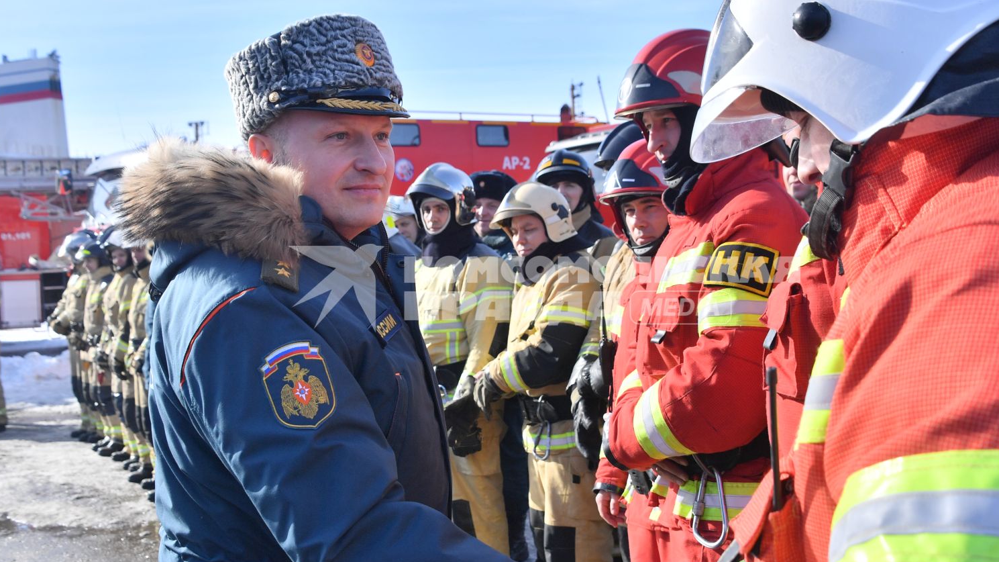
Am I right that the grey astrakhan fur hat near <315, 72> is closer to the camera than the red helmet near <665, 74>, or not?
Yes
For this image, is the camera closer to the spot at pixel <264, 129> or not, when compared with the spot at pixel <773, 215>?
Yes
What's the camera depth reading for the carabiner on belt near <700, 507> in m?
About 2.03 meters
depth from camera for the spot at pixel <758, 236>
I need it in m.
About 2.00 meters
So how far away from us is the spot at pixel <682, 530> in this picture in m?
About 2.07 meters
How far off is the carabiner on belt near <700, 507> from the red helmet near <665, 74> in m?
About 0.91 meters
